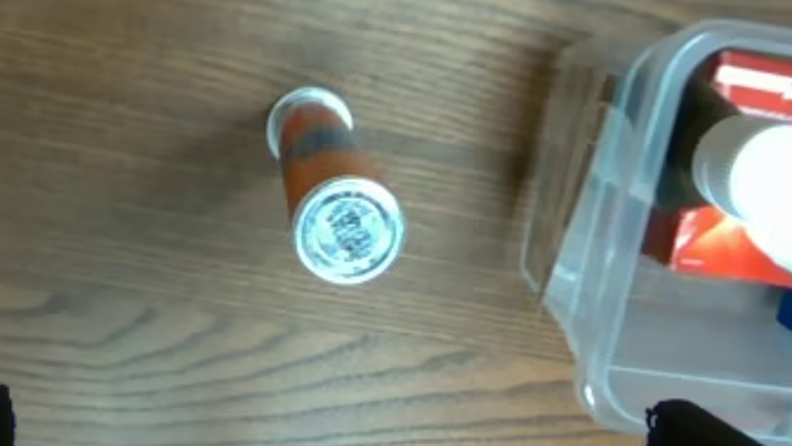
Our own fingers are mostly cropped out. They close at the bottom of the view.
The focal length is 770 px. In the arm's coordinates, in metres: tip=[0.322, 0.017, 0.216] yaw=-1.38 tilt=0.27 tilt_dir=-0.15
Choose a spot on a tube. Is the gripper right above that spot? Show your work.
Tube: at (333, 185)
Spot straight below the gripper: (287, 223)
Gap right in the picture ~ 0.011 m
Gap up in the picture ~ 0.009 m
Picture right, in the arm's axes = (cos(yaw), sin(yaw)) = (cos(-1.38), sin(-1.38)) = (0.190, -0.982)
Picture up, in the arm's axes = (-sin(yaw), cos(yaw)) = (0.982, 0.190)
Move = gap right * picture right + gap up * picture up = 0.011 * (0.190, -0.982) + 0.009 * (0.982, 0.190) = (0.011, -0.009) m
New position = tip + move = (0.322, 0.017) + (0.011, -0.009) = (0.333, 0.008) m
Length of the move = sqrt(0.011**2 + (-0.009)**2) = 0.014 m
Lined up (within 0.02 m)? 0.014 < 0.02, so yes
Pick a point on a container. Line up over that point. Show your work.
Container: at (583, 239)
Spot straight below the gripper: (287, 223)
Gap right in the picture ~ 0.105 m
Gap up in the picture ~ -0.027 m
Picture right, in the arm's axes = (cos(yaw), sin(yaw)) = (cos(-1.38), sin(-1.38)) = (0.190, -0.982)
Picture up, in the arm's axes = (-sin(yaw), cos(yaw)) = (0.982, 0.190)
Move = gap right * picture right + gap up * picture up = 0.105 * (0.190, -0.982) + (-0.027) * (0.982, 0.190) = (-0.007, -0.108) m
New position = tip + move = (0.322, 0.017) + (-0.007, -0.108) = (0.315, -0.091) m
Length of the move = sqrt((-0.007)**2 + (-0.108)**2) = 0.108 m
Lined up already (within 0.02 m)? 0.108 >= 0.02, so no
